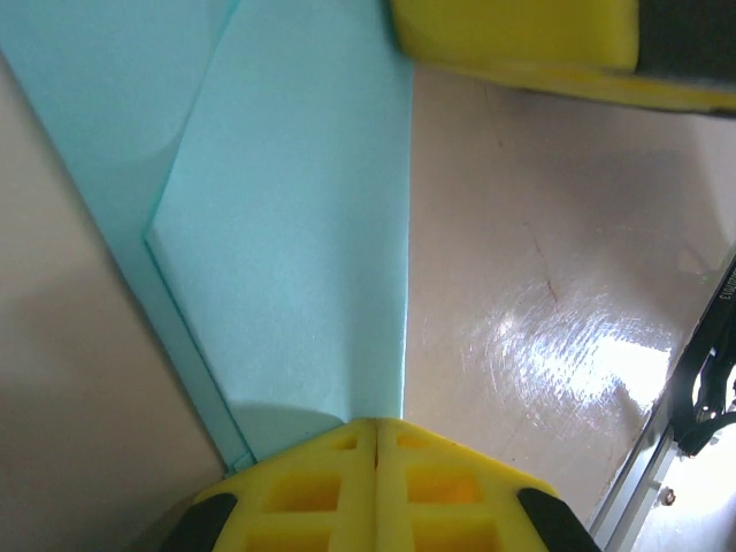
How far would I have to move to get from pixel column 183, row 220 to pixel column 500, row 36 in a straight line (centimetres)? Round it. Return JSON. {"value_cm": 5}
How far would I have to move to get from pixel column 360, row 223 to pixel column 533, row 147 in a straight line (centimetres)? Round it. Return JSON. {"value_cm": 6}
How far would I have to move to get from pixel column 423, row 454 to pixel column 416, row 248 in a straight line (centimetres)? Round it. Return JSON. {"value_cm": 4}
